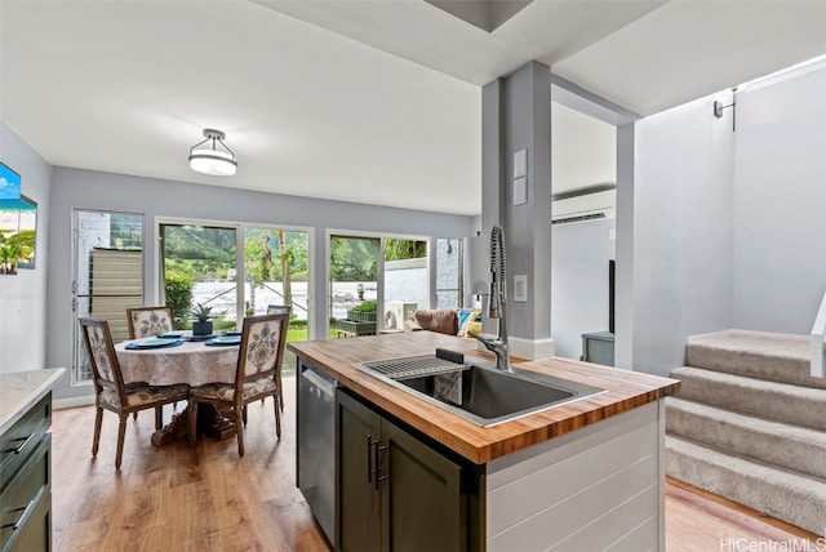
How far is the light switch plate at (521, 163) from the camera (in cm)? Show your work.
Edge pixels: (520, 150), (520, 177)
Real span ~ 13.7 cm
Span in pixels = 177 - 150 = 27 px
Focal length ~ 380 px
Distance from the camera = focal length * real span / span in pixels = 380 * 13.7 / 27 = 192.8 cm
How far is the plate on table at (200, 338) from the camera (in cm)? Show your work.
Edge pixels: (185, 338), (215, 337)
Real span ~ 24.8 cm
Span in pixels = sqrt((215 - 185)**2 + (338 - 337)**2) = 30 px
Distance from the camera = focal length * real span / span in pixels = 380 * 24.8 / 30 = 314.1 cm
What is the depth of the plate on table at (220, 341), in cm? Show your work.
Edge pixels: (205, 341), (240, 340)
Real span ~ 27.4 cm
Span in pixels = sqrt((240 - 205)**2 + (341 - 340)**2) = 35 px
Distance from the camera = focal length * real span / span in pixels = 380 * 27.4 / 35 = 297.5 cm
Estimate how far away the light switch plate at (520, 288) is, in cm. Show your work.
Edge pixels: (520, 274), (520, 302)
Real span ~ 13.7 cm
Span in pixels = 302 - 274 = 28 px
Distance from the camera = focal length * real span / span in pixels = 380 * 13.7 / 28 = 185.9 cm
